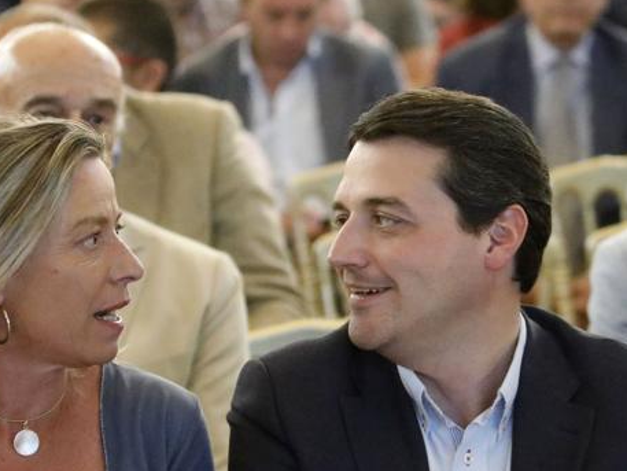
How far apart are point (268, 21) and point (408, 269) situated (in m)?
4.08

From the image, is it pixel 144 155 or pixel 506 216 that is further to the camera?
pixel 144 155

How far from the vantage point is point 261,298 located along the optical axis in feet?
15.5

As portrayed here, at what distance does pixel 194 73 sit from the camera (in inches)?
266

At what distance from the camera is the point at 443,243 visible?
2.76m

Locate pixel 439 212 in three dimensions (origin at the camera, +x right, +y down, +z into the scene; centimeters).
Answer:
(17, -3, 277)

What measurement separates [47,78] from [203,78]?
2753 mm

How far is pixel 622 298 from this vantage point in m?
3.82

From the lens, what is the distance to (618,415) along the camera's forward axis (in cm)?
278

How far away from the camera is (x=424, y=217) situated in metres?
2.76

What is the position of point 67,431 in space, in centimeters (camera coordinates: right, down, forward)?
(-32, 26, 275)

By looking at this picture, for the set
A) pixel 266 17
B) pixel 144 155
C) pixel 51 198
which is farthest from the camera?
pixel 266 17

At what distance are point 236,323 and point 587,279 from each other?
4.30 ft

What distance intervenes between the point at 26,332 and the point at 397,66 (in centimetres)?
470

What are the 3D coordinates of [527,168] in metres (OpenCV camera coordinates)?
(0.29, -0.09, 2.83)

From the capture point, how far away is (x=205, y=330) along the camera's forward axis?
3.80 m

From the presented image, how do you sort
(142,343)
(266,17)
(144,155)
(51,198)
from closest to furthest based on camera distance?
(51,198) → (142,343) → (144,155) → (266,17)

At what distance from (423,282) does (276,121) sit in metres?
4.09

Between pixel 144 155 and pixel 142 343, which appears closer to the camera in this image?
pixel 142 343

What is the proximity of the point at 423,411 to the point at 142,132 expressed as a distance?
6.85 ft

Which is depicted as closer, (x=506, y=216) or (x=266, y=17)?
(x=506, y=216)

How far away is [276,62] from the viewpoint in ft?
22.3

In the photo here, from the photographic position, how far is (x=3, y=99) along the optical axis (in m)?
4.04
